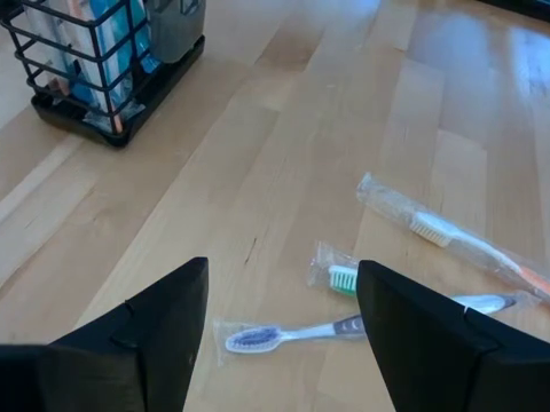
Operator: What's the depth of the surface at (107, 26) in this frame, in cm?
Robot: Somewhere near 21.5 cm.
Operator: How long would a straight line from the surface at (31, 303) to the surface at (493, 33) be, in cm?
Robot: roughly 57.6 cm
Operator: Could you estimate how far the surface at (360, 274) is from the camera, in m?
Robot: I'd say 0.107 m.
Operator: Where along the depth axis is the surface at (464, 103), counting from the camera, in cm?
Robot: That's 39.2 cm.
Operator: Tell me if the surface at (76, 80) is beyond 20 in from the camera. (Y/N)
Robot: N
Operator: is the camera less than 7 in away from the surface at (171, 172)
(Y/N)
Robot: N
